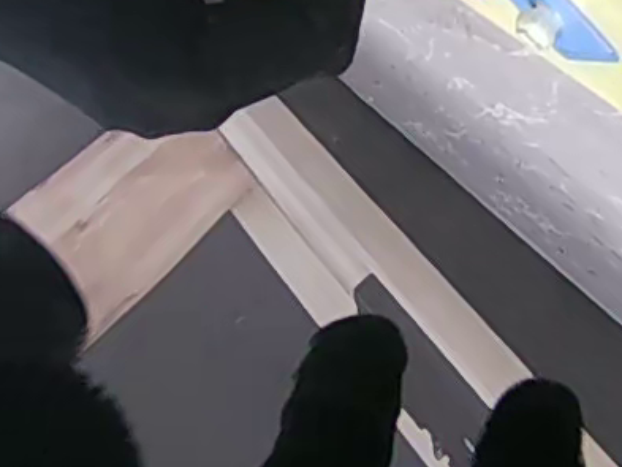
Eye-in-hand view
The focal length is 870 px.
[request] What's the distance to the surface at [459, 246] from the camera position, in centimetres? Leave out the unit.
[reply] 65.3
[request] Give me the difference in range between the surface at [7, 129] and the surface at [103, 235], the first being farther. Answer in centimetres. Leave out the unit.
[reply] 13.1
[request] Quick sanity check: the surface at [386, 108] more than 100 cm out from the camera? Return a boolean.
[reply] False
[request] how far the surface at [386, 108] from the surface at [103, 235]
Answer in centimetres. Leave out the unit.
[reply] 39.6
